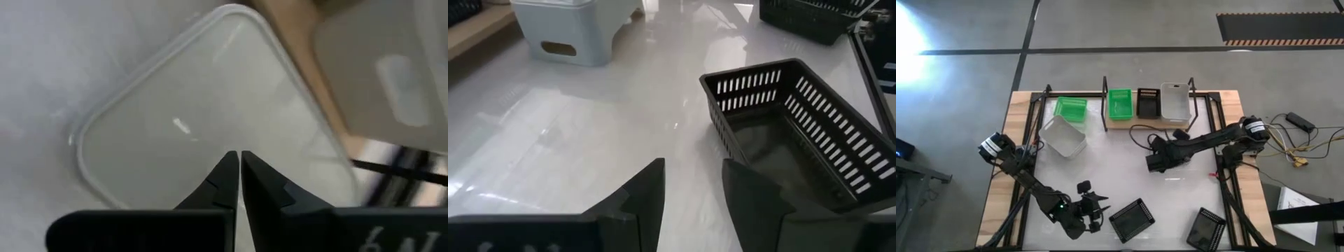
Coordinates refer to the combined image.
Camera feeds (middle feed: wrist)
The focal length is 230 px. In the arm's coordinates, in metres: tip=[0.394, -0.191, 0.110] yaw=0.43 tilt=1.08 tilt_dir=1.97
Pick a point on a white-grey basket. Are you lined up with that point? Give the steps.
White-grey basket: pixel (577, 28)
Going straight down, the gripper lands at: (680, 230)
Gap right in the picture ≈ -0.129 m
Gap up in the picture ≈ 0.219 m
Picture right, in the arm's axes = (cos(yaw), sin(yaw)) = (cos(0.43), sin(0.43)) = (0.909, 0.417)
Picture up, in the arm's axes = (-sin(yaw), cos(yaw)) = (-0.417, 0.909)
Move = gap right × picture right + gap up × picture up = -0.129 × (0.909, 0.417) + 0.219 × (-0.417, 0.909) = (-0.209, 0.145) m
Goal = tip + move = (0.394, -0.191) + (-0.209, 0.145) = (0.185, -0.046) m
Distance to move = √((-0.209)² + 0.145²) = 0.254 m
Lined up (within 0.02 m)? 0.254 ≥ 0.02, so no
